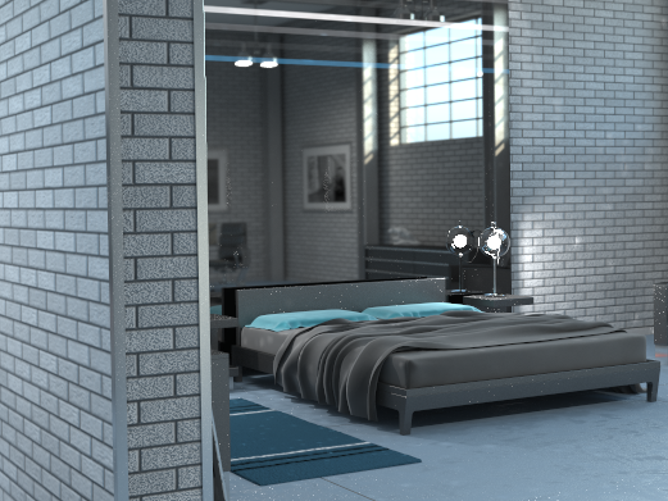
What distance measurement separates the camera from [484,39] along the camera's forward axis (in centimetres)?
940

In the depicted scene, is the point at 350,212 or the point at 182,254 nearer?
the point at 182,254

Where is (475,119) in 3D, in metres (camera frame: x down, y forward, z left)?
(-1.08, 9.38, -1.16)

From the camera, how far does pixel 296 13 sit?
8522 millimetres

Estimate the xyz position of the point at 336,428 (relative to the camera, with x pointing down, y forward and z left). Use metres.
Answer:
(1.02, 6.52, -0.01)

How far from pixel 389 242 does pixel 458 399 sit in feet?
8.89

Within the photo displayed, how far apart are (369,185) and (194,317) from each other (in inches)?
217

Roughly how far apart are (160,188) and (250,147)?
4995mm

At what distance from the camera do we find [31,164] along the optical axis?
4.08 m

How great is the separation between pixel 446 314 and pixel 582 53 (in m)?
3.46

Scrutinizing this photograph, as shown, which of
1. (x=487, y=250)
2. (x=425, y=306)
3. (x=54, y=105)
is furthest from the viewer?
(x=487, y=250)

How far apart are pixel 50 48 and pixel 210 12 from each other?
4.47 meters

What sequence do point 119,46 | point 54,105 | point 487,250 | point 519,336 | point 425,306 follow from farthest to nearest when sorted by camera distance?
point 487,250, point 425,306, point 519,336, point 54,105, point 119,46

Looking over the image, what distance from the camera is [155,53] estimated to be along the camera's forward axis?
3.38 meters

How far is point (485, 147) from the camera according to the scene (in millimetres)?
9450

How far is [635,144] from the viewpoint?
10.5 meters

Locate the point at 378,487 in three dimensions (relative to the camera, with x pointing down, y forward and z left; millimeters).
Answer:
(1078, 5202, -203)

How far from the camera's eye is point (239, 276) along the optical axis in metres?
8.35

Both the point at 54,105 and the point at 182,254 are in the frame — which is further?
the point at 54,105

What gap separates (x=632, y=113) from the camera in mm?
10456

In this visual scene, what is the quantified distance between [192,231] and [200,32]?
607 mm

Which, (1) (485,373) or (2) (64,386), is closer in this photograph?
(2) (64,386)

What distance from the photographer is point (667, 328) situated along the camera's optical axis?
28.7 feet
